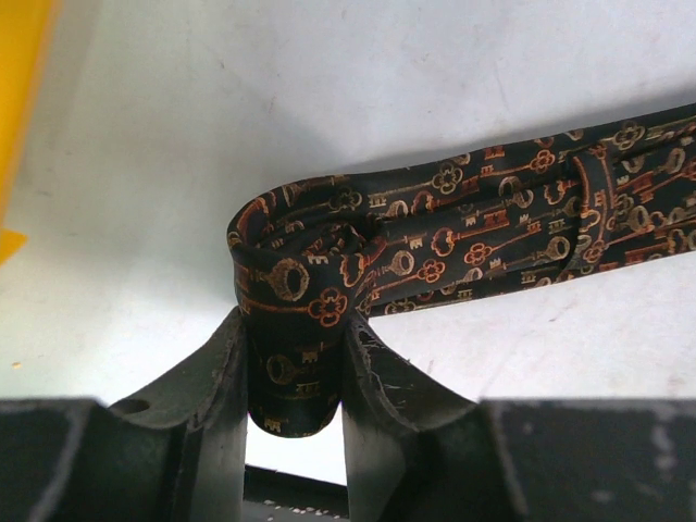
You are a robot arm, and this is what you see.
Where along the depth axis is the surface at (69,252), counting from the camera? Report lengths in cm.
14.8 cm.
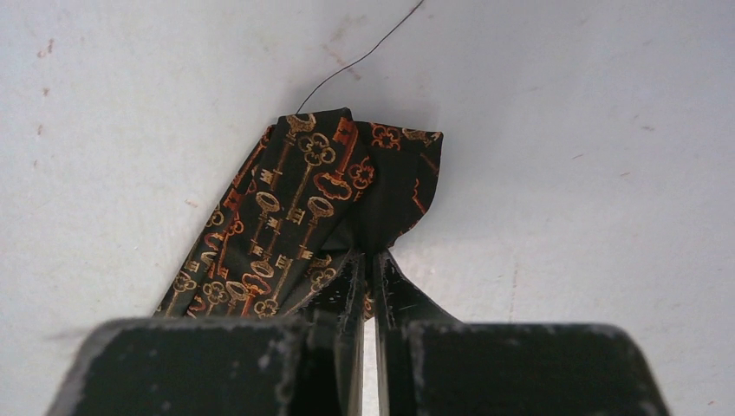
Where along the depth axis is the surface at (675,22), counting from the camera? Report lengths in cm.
11.1 cm.
